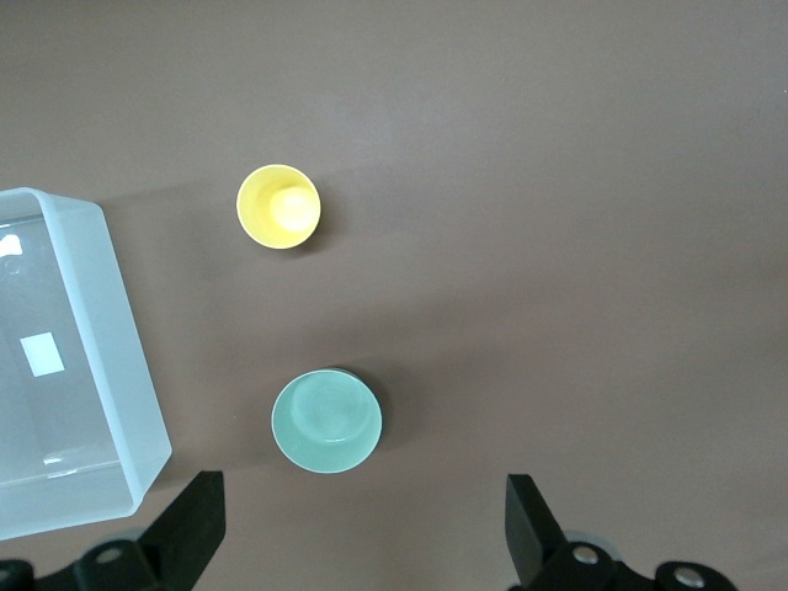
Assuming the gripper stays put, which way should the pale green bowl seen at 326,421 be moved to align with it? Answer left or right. right
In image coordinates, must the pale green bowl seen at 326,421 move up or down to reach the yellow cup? up
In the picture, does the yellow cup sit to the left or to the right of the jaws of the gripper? left
